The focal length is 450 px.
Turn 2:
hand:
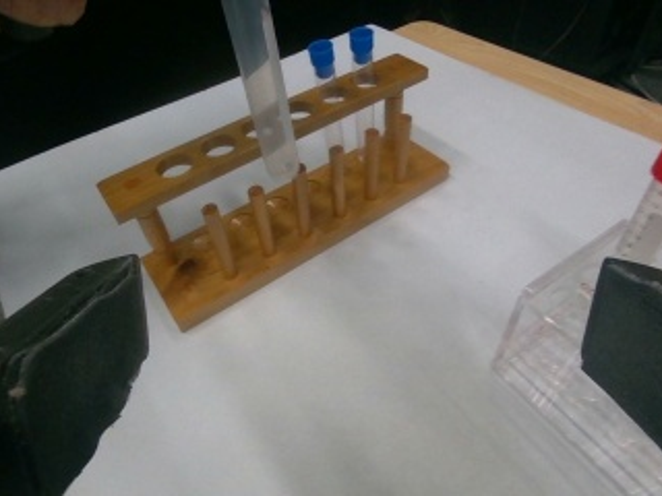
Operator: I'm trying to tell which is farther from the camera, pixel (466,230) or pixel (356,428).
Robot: Pixel (466,230).
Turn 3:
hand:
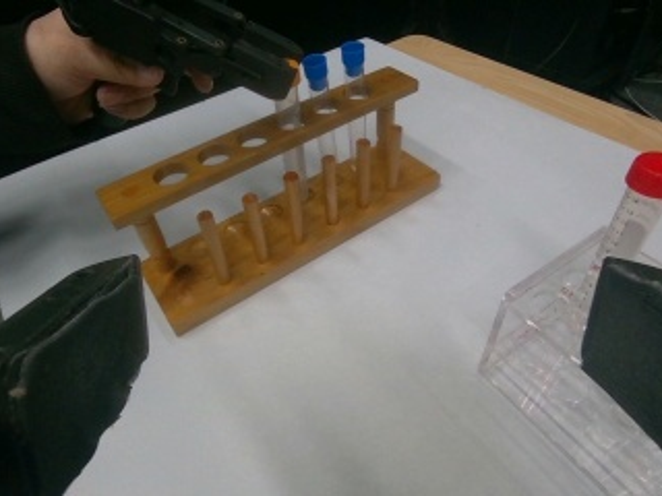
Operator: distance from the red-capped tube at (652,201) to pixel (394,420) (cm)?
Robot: 16.3 cm.
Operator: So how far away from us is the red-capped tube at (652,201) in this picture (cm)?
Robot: 19.3 cm.
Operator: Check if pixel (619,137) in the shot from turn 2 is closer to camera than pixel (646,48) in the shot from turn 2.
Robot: Yes.
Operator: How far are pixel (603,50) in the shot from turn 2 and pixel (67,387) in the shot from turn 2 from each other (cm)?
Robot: 171.9 cm.
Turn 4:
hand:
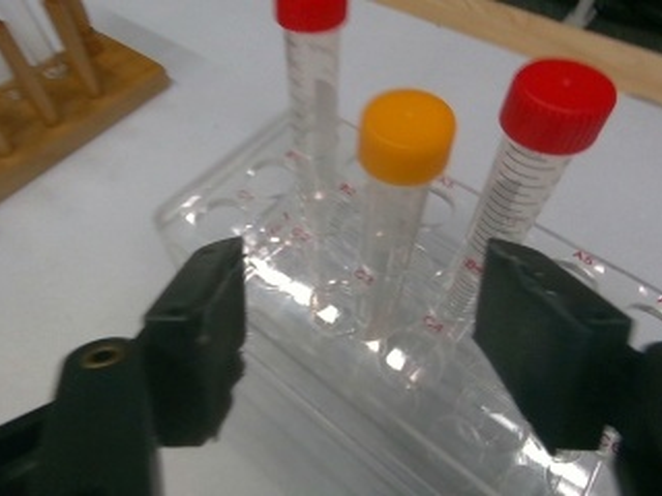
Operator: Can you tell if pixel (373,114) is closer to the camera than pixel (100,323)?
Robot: Yes.
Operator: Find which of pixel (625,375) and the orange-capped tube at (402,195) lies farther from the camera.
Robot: The orange-capped tube at (402,195).
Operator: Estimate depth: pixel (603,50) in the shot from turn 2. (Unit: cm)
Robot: 140.1 cm.
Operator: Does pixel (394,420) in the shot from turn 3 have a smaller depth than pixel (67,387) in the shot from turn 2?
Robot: No.
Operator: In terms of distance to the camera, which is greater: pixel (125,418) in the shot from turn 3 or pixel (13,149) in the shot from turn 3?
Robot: Pixel (13,149) in the shot from turn 3.
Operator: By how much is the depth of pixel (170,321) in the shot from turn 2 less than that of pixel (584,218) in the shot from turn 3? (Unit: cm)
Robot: 5.3 cm.
